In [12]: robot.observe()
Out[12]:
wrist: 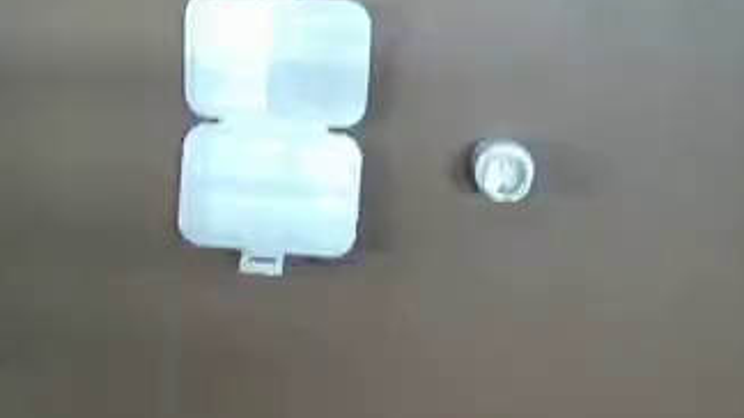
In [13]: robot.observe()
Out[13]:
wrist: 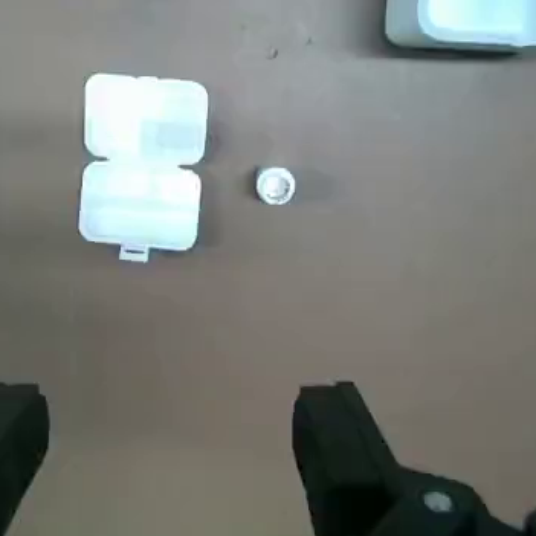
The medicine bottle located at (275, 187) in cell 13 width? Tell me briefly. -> About 3.5 cm, judging by the image.
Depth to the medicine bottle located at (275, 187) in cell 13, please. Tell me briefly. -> The camera is 52.1 cm from the medicine bottle located at (275, 187) in cell 13.
